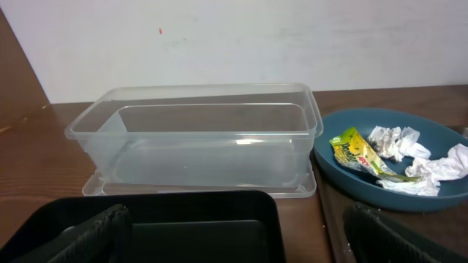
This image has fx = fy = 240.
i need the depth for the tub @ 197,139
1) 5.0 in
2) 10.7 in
2)
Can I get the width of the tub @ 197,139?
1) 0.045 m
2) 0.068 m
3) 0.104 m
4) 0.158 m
4)
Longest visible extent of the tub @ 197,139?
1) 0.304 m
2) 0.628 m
1)
